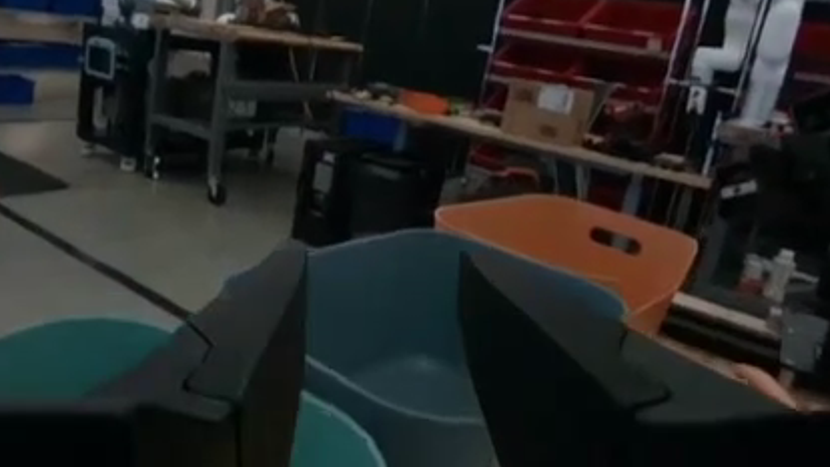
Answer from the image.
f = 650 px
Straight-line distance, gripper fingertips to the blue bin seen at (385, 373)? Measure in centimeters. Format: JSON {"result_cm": 44.9}
